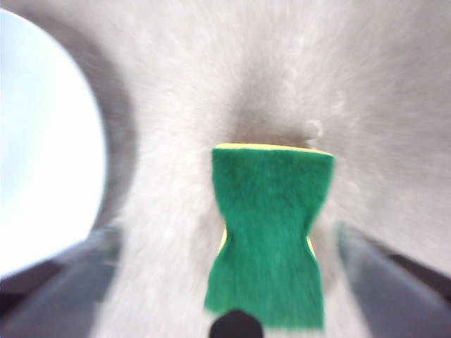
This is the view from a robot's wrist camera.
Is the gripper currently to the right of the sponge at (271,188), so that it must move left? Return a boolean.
False

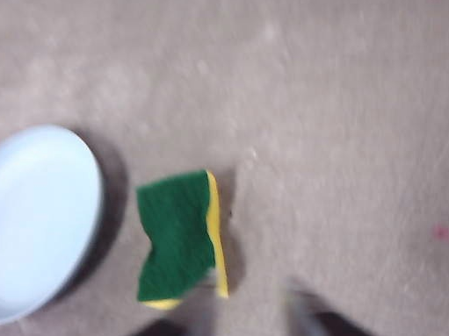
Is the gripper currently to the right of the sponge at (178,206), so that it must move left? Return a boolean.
True

